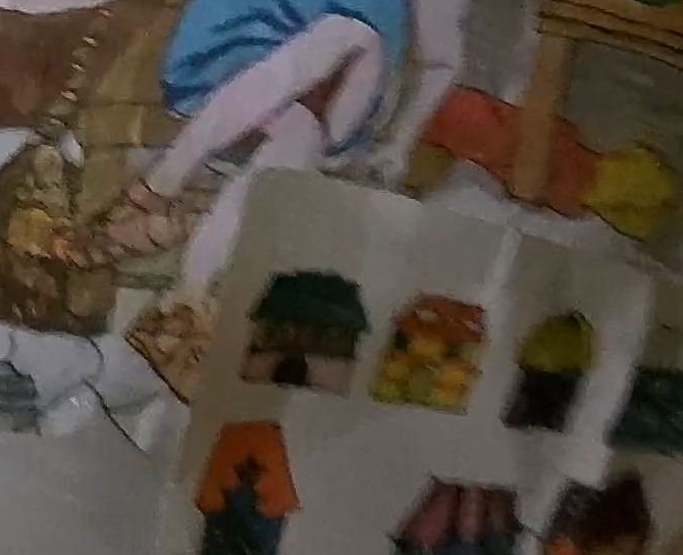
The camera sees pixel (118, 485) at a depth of 0.310 m.
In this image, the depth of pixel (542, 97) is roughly 0.309 m.
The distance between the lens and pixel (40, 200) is 0.292 m.
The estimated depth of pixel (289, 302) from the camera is 0.304 m.
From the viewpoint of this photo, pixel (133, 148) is 0.294 m away.
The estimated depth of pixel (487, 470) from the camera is 0.322 m.
